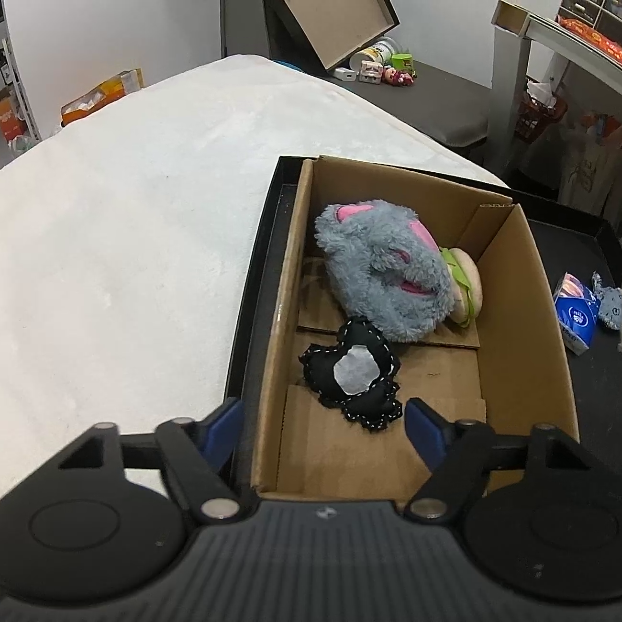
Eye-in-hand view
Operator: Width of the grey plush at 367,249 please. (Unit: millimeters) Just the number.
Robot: 61
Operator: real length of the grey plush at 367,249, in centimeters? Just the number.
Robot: 8.7
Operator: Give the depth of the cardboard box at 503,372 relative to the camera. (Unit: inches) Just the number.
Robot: 8.6
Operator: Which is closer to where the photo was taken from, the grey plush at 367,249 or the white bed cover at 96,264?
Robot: grey plush
